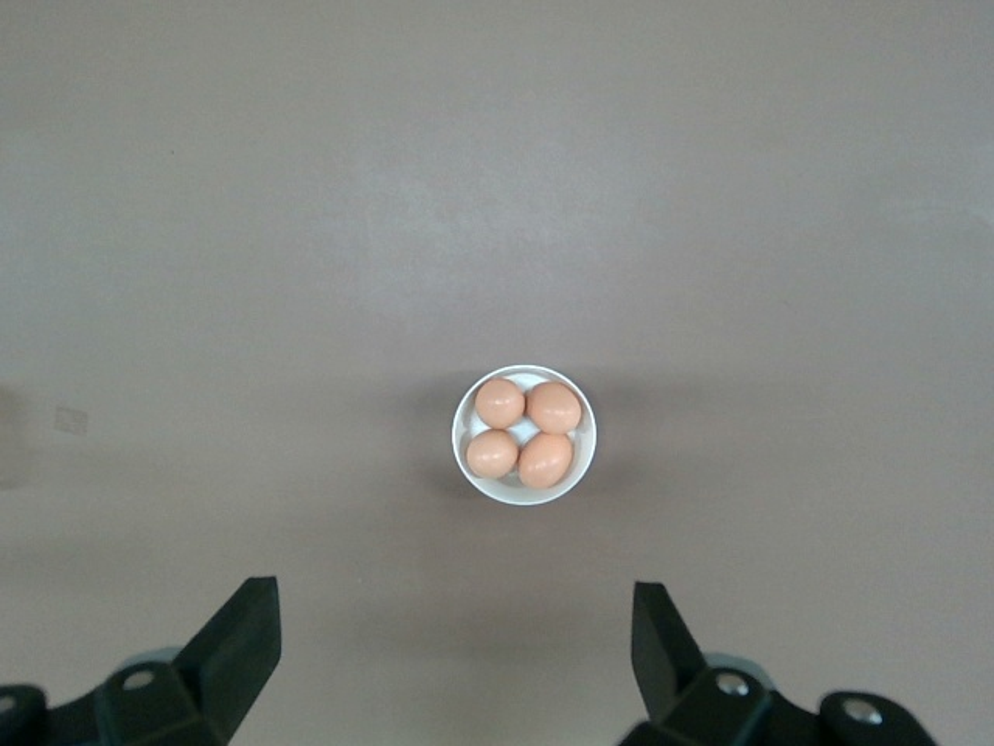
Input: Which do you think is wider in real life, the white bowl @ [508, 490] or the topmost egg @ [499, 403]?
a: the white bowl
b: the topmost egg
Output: a
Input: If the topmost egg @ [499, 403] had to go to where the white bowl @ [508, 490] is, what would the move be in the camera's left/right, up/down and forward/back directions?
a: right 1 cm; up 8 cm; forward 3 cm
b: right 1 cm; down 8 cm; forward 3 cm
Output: b
